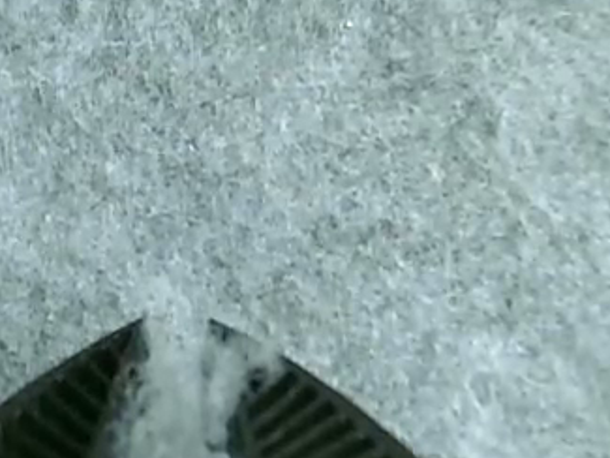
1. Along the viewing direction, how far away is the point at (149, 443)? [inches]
It's about 4.9 inches away.
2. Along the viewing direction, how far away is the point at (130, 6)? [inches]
It's about 5.2 inches away.
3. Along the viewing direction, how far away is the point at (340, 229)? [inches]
It's about 5.1 inches away.
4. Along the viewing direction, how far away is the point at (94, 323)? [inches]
It's about 5.1 inches away.
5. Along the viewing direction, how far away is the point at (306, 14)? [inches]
It's about 5.1 inches away.
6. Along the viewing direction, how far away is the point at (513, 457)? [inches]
It's about 4.9 inches away.
